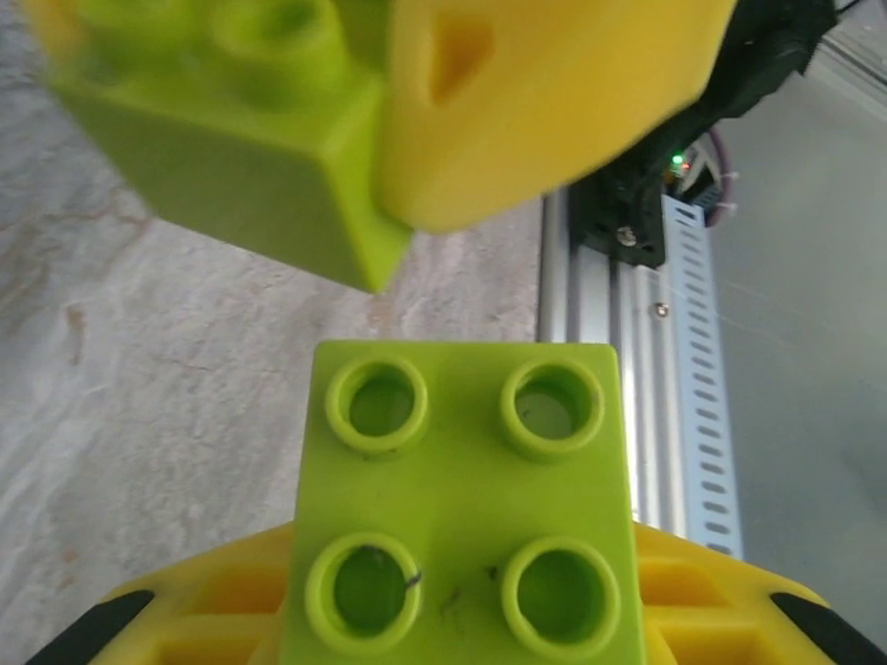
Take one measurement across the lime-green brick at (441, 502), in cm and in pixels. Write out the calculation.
Actual span: about 3.2 cm
Endpoints: (297, 502), (628, 502)
Span in pixels = 628 - 297 = 331 px
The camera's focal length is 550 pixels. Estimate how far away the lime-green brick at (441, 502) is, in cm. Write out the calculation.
Depth = focal length * actual span / span in pixels = 550 * 3.2 / 331 = 5.3 cm
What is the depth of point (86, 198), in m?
0.217
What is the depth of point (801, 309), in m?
0.409
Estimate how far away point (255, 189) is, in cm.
4.6
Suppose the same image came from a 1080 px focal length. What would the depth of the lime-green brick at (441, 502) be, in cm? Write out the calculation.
Depth = focal length * actual span / span in pixels = 1080 * 3.2 / 331 = 10.4 cm
